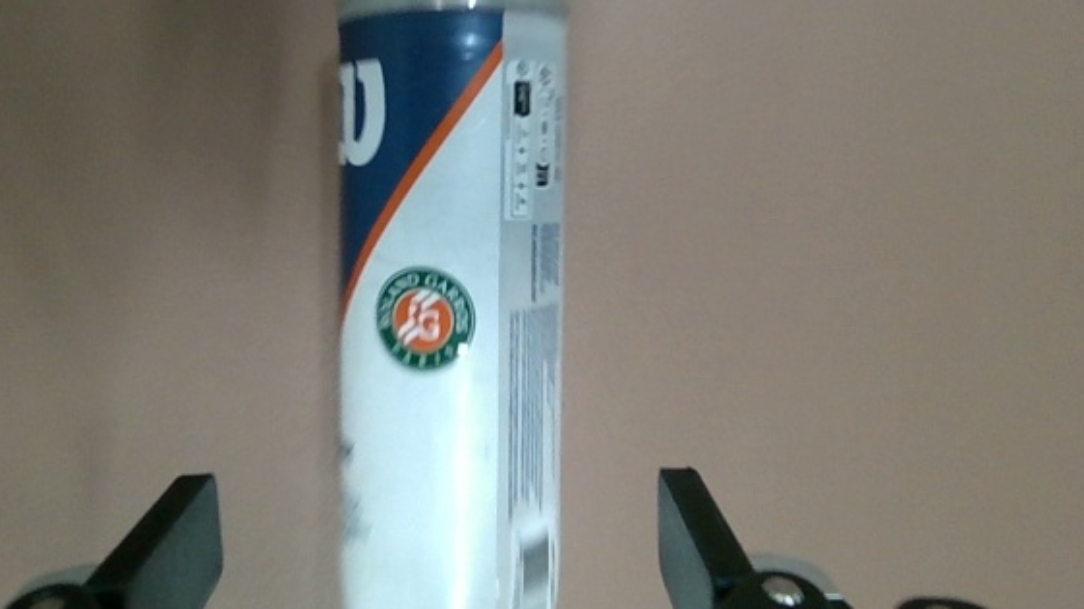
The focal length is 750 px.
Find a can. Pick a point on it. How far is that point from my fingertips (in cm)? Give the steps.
Where the fingertips would meet: at (440, 484), depth: about 16.4 cm
Can: at (453, 62), depth: about 19.8 cm
Ahead = object depth - fingertip depth = 19.8 - 16.4 = 3.4 cm
Right of the fingertips: about 0.1 cm
Down from the fingertips: about -9.9 cm
Total distance = sqrt(ahead^2 + right^2 + down^2) = sqrt(3.4^2 + 0.1^2 + (-9.9)^2) = 10.5 cm
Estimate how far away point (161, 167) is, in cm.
26.8
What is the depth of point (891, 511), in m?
0.32
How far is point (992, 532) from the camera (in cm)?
31.8
